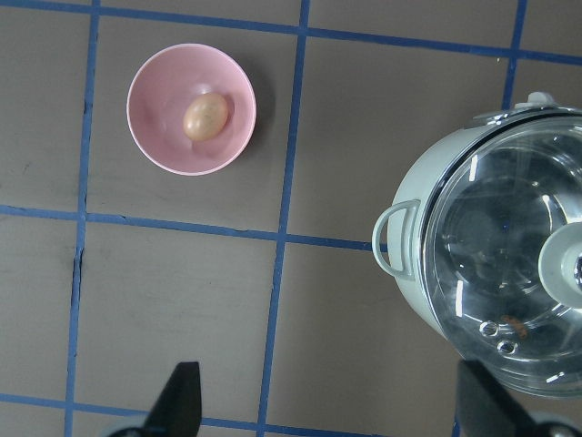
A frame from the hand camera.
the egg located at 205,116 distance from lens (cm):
46
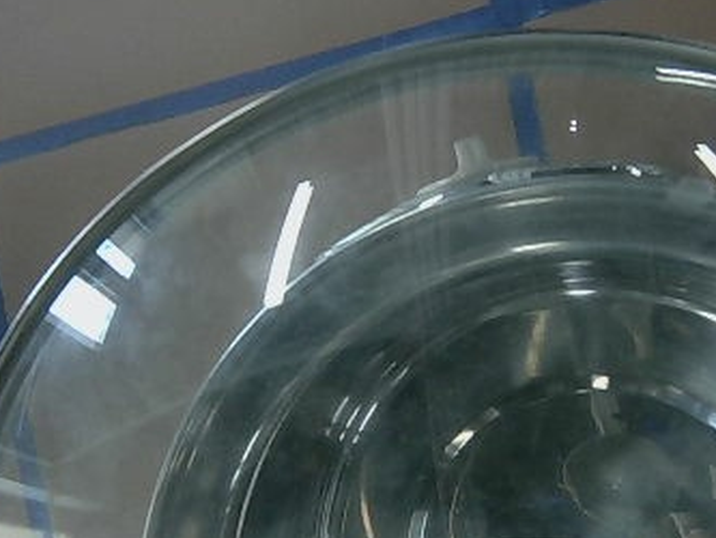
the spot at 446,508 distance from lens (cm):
29
